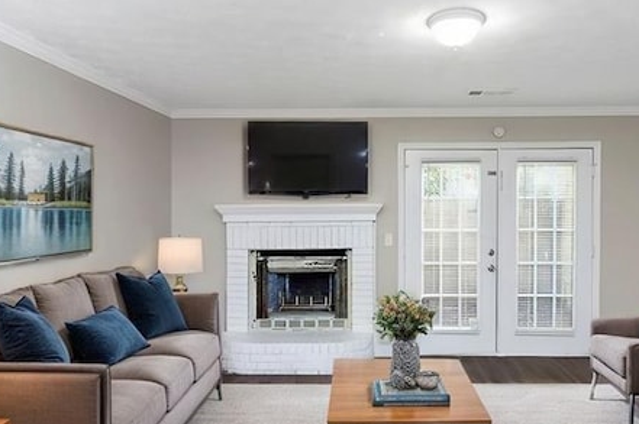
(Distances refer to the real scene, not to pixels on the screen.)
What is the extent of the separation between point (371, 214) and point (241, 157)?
1411 mm

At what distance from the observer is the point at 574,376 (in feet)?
14.5

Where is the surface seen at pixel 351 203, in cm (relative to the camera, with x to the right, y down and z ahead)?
(32, -8, 526)

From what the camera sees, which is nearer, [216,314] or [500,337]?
[216,314]

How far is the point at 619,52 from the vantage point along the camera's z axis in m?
3.25

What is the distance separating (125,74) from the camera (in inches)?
163

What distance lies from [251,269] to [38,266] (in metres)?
2.13

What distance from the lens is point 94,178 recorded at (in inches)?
163

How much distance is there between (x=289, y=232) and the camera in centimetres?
525

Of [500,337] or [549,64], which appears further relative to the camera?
[500,337]

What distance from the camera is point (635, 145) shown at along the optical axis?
498 centimetres

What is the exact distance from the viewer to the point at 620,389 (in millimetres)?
3388

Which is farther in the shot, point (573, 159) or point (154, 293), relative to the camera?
point (573, 159)

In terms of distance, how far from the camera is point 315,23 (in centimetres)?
292

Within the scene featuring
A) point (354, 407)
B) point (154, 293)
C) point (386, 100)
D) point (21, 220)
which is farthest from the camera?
point (386, 100)

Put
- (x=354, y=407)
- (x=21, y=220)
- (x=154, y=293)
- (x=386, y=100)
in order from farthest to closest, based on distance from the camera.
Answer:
1. (x=386, y=100)
2. (x=154, y=293)
3. (x=21, y=220)
4. (x=354, y=407)

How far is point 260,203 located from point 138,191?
1.12m

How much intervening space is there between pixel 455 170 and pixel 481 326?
1.57 metres

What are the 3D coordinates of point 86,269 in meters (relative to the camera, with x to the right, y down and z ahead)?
(-1.64, 0.42, 3.99)

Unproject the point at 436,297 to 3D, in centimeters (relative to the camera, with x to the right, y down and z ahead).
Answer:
(117, 85, 524)

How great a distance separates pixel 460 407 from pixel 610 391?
2.15 metres

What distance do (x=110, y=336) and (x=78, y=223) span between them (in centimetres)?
101

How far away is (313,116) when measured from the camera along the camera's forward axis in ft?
17.4
